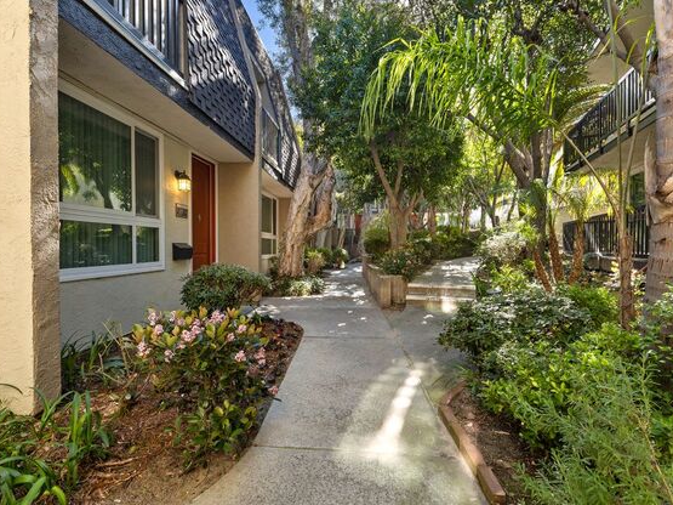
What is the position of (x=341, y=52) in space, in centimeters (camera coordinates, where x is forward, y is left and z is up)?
(742, -11, 422)

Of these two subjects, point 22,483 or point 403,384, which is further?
point 403,384

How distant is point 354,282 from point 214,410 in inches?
317

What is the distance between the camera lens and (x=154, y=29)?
4259 millimetres

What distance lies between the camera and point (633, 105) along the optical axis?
25.0ft

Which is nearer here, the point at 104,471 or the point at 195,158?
the point at 104,471

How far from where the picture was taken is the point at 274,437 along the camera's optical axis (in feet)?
8.28

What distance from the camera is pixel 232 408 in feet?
7.26

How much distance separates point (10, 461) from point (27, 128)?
82.5 inches

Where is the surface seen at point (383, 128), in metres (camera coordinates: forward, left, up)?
(7.29, -0.99, 2.59)

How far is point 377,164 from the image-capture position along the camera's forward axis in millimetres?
7991

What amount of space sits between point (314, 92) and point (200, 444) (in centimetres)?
754

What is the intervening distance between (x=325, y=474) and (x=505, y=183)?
1806 cm

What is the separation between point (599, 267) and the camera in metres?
8.69

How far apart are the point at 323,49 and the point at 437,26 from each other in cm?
253

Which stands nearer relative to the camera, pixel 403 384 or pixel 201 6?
pixel 403 384

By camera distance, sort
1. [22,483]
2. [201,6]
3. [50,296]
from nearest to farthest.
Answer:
[22,483] → [50,296] → [201,6]

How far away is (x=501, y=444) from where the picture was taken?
7.74 feet

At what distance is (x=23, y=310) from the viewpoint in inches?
98.1

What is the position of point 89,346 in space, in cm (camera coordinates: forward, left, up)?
(397, 276, -105)

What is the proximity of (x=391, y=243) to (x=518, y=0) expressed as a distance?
19.4 ft

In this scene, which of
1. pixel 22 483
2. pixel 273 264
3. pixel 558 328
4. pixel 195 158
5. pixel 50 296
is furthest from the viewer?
pixel 273 264

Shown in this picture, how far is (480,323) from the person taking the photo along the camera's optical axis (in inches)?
131
